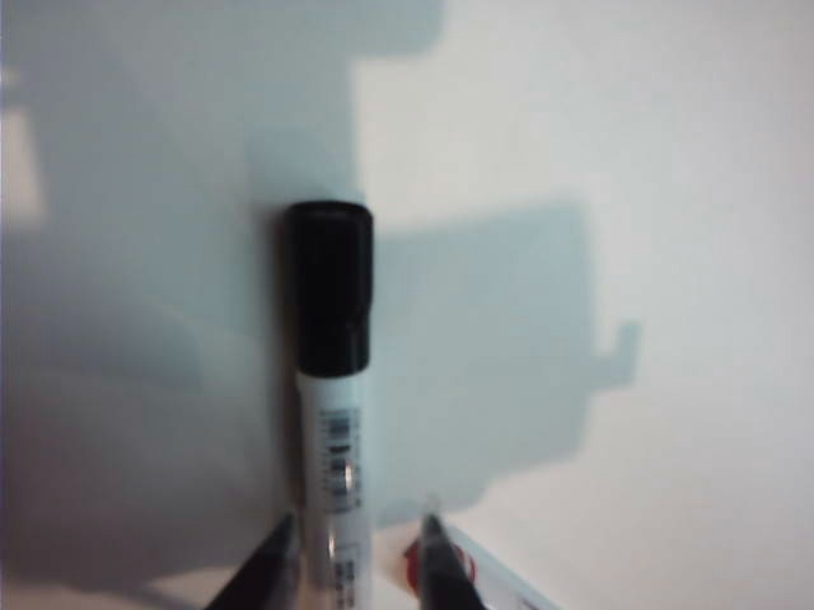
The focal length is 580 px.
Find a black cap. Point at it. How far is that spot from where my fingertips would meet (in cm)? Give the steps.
Where the fingertips would meet: pixel (361, 538), depth ≈ 9.5 cm
Black cap: pixel (328, 231), depth ≈ 10.0 cm
Forward = object depth - fingertip depth = 10.0 - 9.5 = 0.5 cm
Right of the fingertips ≈ -0.6 cm
Down from the fingertips ≈ -5.1 cm
Total distance = sqrt(forward^2 + right^2 + down^2) = sqrt(0.5^2 + (-0.6)^2 + (-5.1)^2) = 5.2 cm
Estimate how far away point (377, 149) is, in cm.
11.2
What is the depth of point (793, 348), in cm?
16.5
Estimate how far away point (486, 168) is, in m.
0.120
